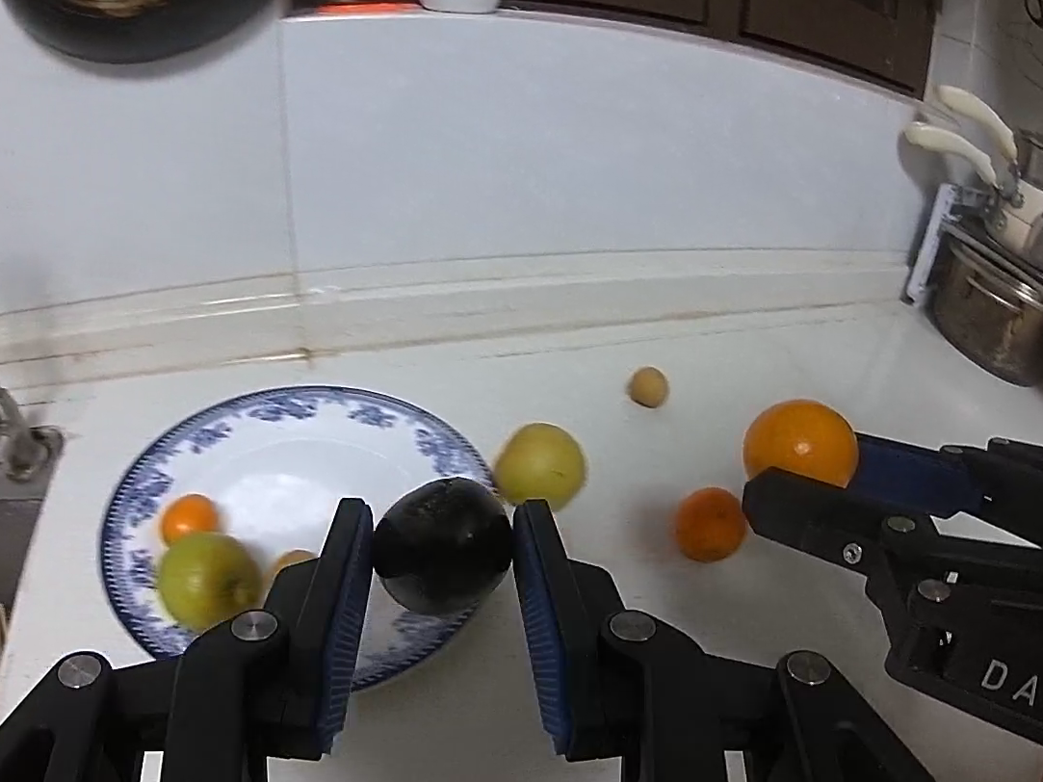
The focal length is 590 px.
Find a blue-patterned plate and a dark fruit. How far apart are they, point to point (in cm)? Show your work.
Blue-patterned plate: pixel (274, 456), depth: about 34.5 cm
Dark fruit: pixel (446, 543), depth: about 10.9 cm
Offset across the image: about 10.4 cm
Depth offset = 34.5 - 10.9 = 23.6 cm
Straight-line distance = sqrt(offset across the image^2 + depth offset^2) = sqrt(10.4^2 + 23.6^2) = 25.8 cm
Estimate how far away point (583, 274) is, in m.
0.47
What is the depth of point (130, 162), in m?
0.34
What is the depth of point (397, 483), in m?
0.33
